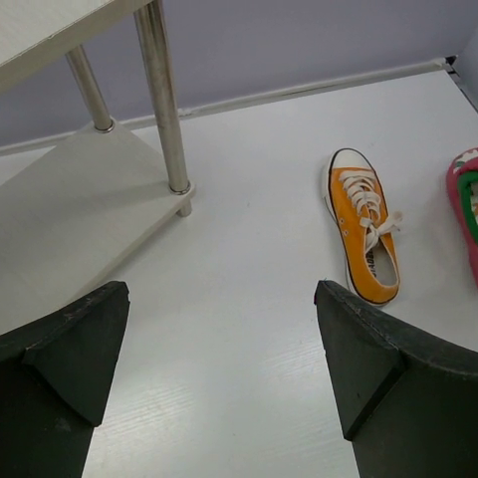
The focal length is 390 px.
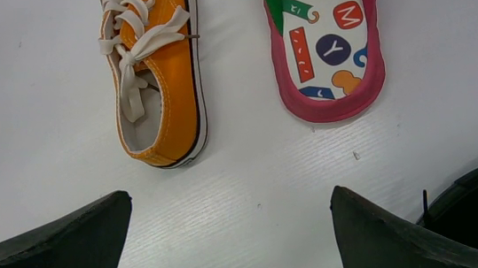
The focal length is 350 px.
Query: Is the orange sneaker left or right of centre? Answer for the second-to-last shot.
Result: right
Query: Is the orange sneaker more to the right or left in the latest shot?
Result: left
